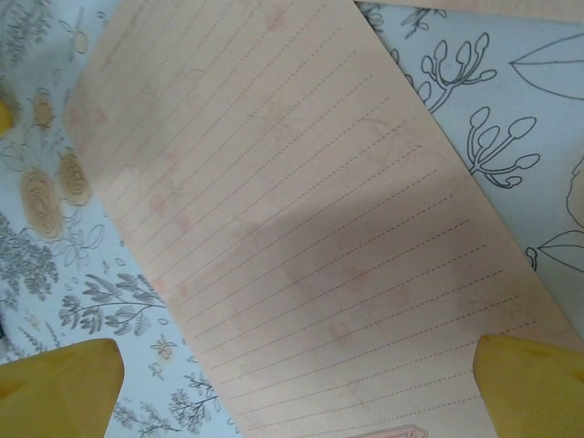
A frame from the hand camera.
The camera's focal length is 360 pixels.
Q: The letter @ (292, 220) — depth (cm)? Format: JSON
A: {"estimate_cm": 12.3}
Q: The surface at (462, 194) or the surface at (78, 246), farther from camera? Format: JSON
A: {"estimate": "surface at (78, 246)"}
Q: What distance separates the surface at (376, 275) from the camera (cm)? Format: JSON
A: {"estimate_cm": 11.3}
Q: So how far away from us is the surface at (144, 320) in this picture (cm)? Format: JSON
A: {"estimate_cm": 17.8}
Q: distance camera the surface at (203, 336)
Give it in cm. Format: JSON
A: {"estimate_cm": 15.9}
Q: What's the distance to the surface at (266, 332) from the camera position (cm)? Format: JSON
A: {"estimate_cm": 14.1}
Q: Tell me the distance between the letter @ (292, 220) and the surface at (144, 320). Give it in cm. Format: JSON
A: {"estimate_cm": 10.6}
